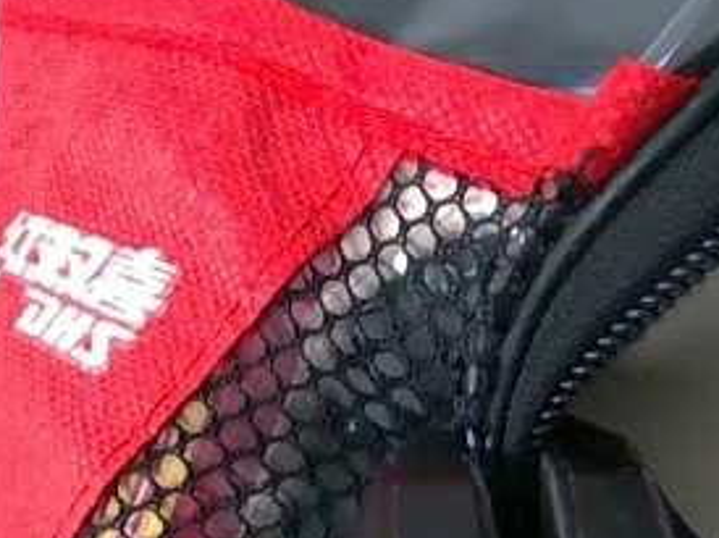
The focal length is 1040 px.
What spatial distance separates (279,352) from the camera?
0.103 metres

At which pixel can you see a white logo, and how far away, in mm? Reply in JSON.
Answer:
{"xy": [93, 284], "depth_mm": 119}

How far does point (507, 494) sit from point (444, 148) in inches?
1.34

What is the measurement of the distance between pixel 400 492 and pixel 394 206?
34mm

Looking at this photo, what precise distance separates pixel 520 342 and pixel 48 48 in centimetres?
8.9

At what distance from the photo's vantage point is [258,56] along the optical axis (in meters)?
0.114

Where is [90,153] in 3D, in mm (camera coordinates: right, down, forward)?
(-32, -14, 127)

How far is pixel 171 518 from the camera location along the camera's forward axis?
0.343ft

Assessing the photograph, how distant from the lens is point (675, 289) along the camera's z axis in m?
0.082

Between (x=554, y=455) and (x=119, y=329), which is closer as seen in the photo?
(x=554, y=455)

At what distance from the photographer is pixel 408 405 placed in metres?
0.096

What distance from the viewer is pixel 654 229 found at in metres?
0.079

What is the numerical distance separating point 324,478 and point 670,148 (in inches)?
1.75

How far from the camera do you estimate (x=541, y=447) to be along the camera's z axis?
0.266 feet

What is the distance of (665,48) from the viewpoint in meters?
0.085

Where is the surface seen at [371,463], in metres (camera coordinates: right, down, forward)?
(0.001, 0.018, 0.097)

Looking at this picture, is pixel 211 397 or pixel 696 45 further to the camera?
pixel 211 397
